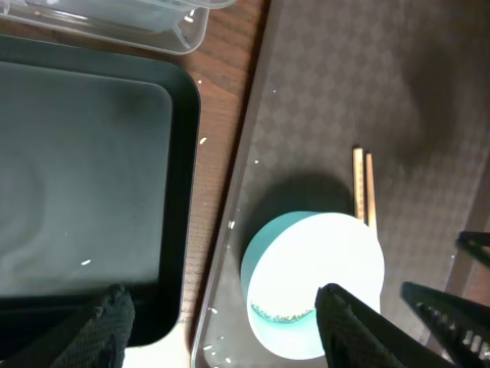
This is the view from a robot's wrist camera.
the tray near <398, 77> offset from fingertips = 0.159 meters to the right, then 0.029 meters up, then 0.237 meters forward
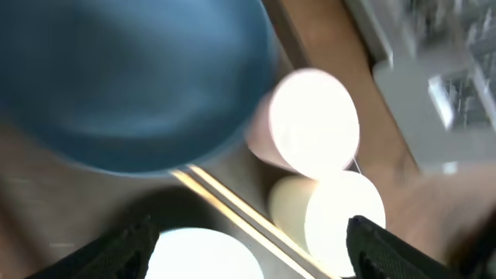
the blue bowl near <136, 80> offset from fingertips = 0.100 meters to the left, then 0.021 meters up, then 0.151 meters forward
